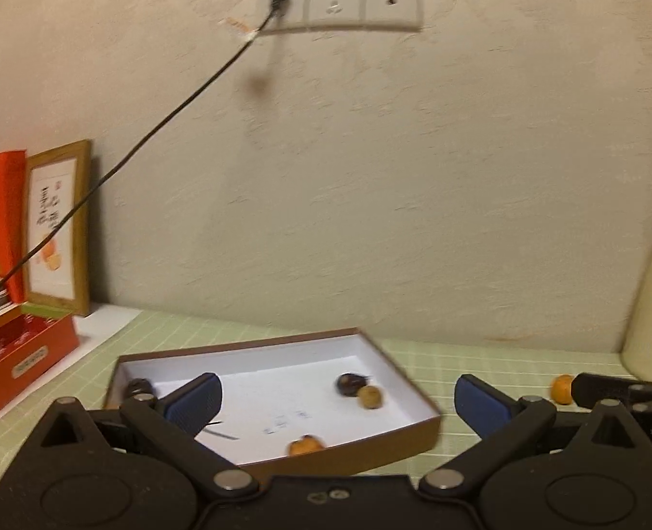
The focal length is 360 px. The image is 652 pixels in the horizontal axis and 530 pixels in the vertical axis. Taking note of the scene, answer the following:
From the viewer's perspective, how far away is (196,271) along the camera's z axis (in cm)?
62.6

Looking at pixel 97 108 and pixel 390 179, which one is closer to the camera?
pixel 390 179

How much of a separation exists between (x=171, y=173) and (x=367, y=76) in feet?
1.216

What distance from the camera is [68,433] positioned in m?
0.072

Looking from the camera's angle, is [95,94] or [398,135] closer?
[398,135]

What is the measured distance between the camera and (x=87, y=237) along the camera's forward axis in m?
0.662

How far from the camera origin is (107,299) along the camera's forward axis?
0.690 meters

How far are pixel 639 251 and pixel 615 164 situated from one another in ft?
0.531

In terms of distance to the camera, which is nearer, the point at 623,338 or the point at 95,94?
the point at 623,338

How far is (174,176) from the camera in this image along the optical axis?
588 millimetres

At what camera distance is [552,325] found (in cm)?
52.1

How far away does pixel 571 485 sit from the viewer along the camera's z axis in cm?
4.6

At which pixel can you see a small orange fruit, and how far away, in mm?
(305, 445), 286 mm

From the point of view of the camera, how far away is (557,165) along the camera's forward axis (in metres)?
0.460

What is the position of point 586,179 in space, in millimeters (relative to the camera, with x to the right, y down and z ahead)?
(412, -147, 452)

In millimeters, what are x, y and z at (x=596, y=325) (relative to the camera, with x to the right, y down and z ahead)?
(483, 100, 501)

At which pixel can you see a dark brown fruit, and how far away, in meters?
(348, 383), 0.401 meters

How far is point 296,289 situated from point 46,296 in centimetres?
58.3

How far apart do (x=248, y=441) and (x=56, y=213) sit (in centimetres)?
63.2
